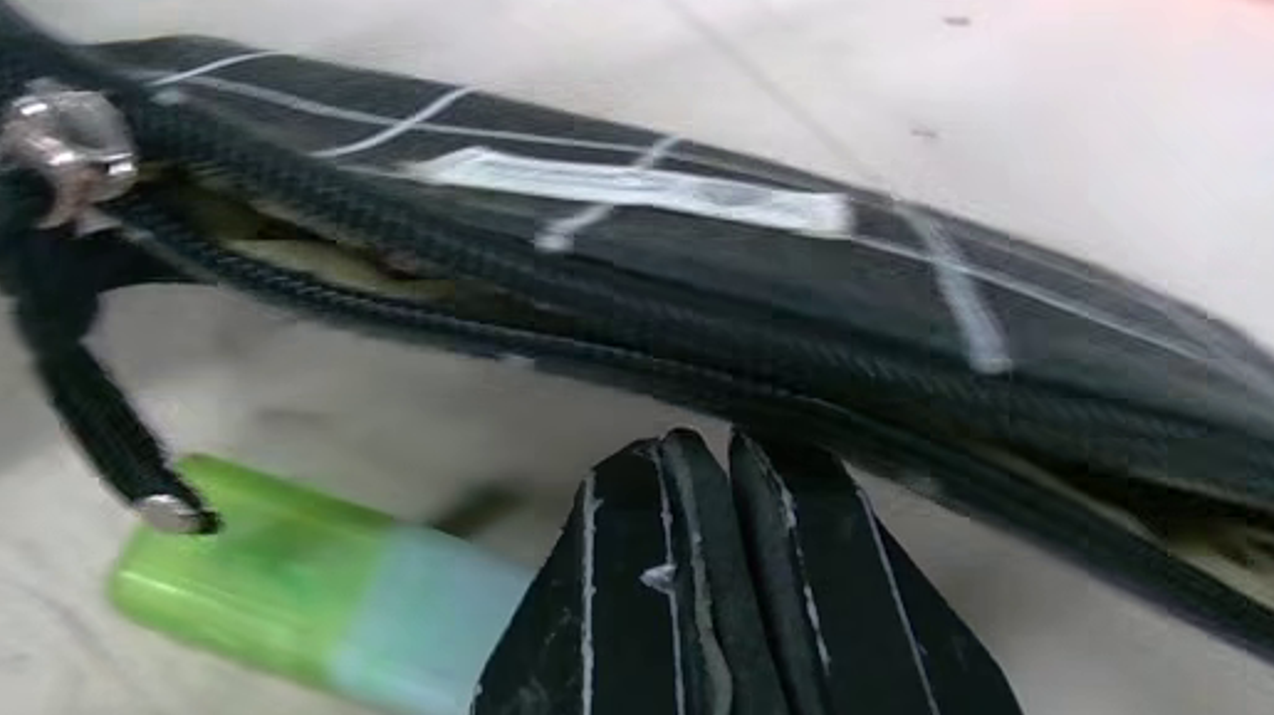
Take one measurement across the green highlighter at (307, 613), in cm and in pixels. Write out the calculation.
Actual span ≈ 2.5 cm
Edge pixels: (286, 676), (347, 503)
Span in the image = √((347 − 286)² + (676 − 503)²) = 183 px
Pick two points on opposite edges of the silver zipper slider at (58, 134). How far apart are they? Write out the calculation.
Actual span ≈ 1.1 cm
Edge pixels: (30, 84), (98, 202)
Span in the image = √((98 − 30)² + (202 − 84)²) = 136 px
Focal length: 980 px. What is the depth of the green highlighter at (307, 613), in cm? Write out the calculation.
Distance from the camera = focal length × actual span ÷ span in the image = 980 × 2.5 ÷ 183 = 13.4 cm
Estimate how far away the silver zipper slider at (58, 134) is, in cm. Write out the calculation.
Distance from the camera = focal length × actual span ÷ span in the image = 980 × 1.1 ÷ 136 = 7.9 cm
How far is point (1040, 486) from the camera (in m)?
0.08
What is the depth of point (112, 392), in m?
0.11
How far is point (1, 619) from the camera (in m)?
0.14
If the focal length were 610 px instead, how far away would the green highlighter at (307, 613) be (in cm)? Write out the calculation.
Distance from the camera = focal length × actual span ÷ span in the image = 610 × 2.5 ÷ 183 = 8.3 cm
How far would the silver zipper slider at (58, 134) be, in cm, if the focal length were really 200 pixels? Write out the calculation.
Distance from the camera = focal length × actual span ÷ span in the image = 200 × 1.1 ÷ 136 = 1.6 cm
